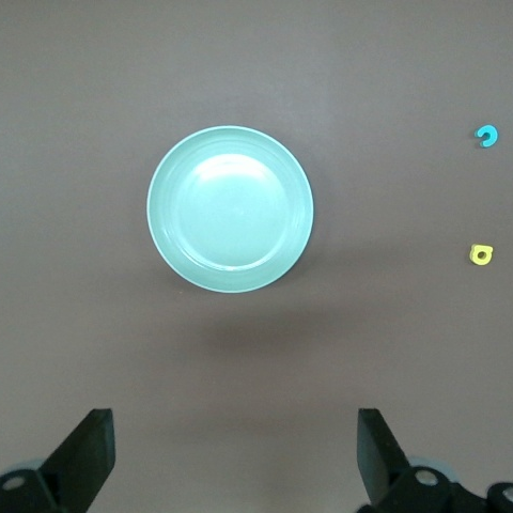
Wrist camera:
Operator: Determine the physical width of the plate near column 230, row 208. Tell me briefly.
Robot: The plate near column 230, row 208 has a width of 19.7 cm.
